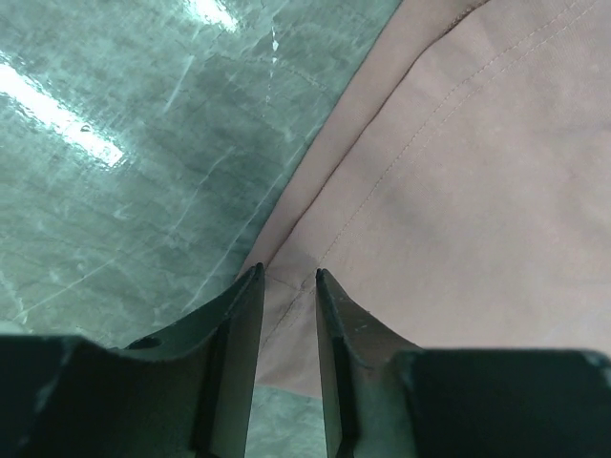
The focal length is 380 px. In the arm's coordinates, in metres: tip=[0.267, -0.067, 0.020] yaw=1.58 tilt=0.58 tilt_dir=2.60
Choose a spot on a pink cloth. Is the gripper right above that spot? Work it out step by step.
Pink cloth: pixel (449, 191)
Going straight down, the gripper lands at: (281, 262)
Error right in the image ≈ 0.078 m
Error up in the image ≈ 0.026 m
Image right, in the arm's axes = (cos(yaw), sin(yaw)) = (cos(1.58), sin(1.58)) = (-0.009, 1.000)
Image up, in the arm's axes = (-sin(yaw), cos(yaw)) = (-1.000, -0.009)
Move = error right × image right + error up × image up = 0.078 × (-0.009, 1.000) + 0.026 × (-1.000, -0.009) = (-0.027, 0.078) m
New position = tip + move = (0.267, -0.067) + (-0.027, 0.078) = (0.240, 0.011) m
Distance to move = √((-0.027)² + 0.078²) = 0.083 m
Lined up (within 0.02 m)? 0.083 ≥ 0.02, so no
